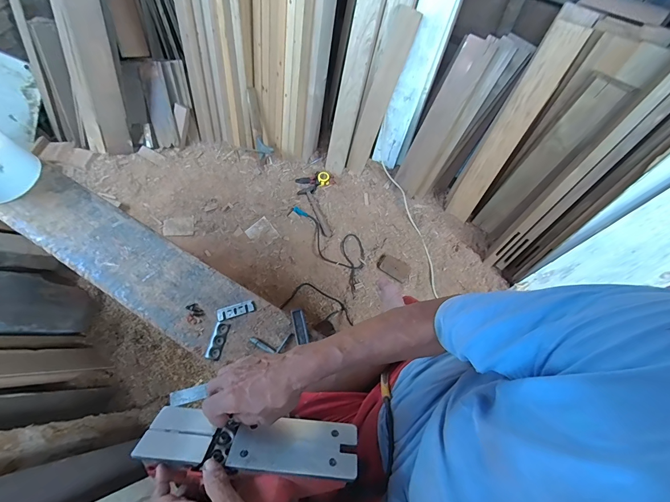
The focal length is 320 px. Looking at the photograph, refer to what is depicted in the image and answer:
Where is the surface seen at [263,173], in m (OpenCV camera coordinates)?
(-0.361, -0.390, 1.615)

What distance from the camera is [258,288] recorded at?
1.404m

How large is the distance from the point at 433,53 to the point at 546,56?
388mm

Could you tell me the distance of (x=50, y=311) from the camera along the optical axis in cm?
113.1

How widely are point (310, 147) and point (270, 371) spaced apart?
136.0cm

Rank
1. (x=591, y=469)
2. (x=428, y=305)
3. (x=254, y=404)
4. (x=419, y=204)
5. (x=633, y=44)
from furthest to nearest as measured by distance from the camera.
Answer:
(x=419, y=204) → (x=633, y=44) → (x=428, y=305) → (x=254, y=404) → (x=591, y=469)

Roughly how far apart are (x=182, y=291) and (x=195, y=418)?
36.6 centimetres

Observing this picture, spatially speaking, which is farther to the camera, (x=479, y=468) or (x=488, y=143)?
(x=488, y=143)

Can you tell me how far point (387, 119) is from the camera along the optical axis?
4.801 ft

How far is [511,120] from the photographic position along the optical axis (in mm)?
1136

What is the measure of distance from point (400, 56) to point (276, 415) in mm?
1326

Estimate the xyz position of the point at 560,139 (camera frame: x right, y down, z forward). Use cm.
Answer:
(78.7, -39.0, 111.4)

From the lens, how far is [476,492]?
1.001 feet

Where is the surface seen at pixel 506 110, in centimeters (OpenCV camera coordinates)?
(61.0, -50.1, 113.6)

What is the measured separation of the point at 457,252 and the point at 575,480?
1281 millimetres

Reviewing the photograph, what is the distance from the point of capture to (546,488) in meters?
0.230

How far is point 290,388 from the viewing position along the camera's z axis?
1.313 feet

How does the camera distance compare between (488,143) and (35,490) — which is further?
(488,143)

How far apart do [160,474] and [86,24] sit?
1.679 metres

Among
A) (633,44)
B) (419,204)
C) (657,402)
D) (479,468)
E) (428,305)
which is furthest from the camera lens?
(419,204)

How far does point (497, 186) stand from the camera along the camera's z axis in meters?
1.362

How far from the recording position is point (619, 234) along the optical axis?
3.406ft

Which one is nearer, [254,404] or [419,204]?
[254,404]
